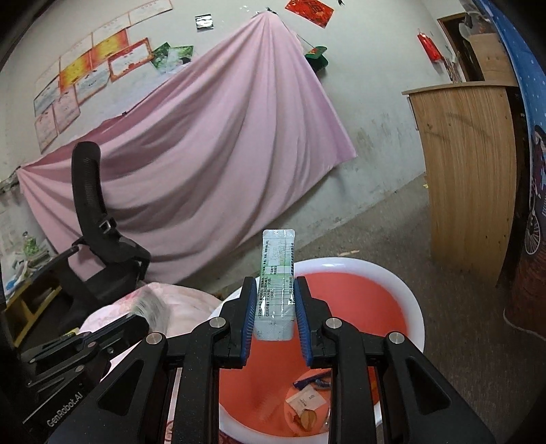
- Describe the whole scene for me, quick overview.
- A black two-fingered gripper is holding a pale packet with green print over a round container that's red inside with a white rim. A pink cloth is draped along the wall behind it, with a row of papers or cards stuck up above. There's a wooden cabinet-like piece on the right and a dark grey floor.
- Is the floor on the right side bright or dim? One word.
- Dim
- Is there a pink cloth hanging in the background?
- Yes, along the wall.
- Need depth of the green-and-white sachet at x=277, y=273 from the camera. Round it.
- about 13 centimeters
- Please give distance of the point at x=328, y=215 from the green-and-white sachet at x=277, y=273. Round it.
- about 124 centimeters
